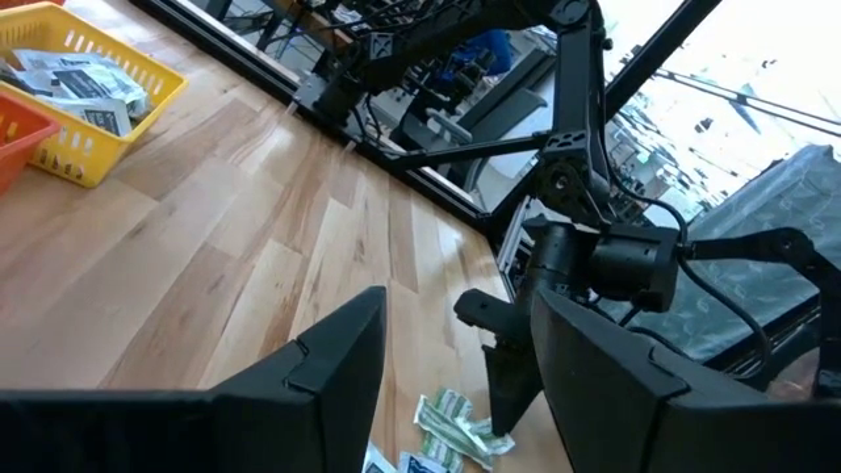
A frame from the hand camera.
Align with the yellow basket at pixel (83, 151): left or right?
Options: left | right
left
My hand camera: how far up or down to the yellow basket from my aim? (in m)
up 0.014 m
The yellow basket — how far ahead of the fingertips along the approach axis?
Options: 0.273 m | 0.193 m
0.193 m
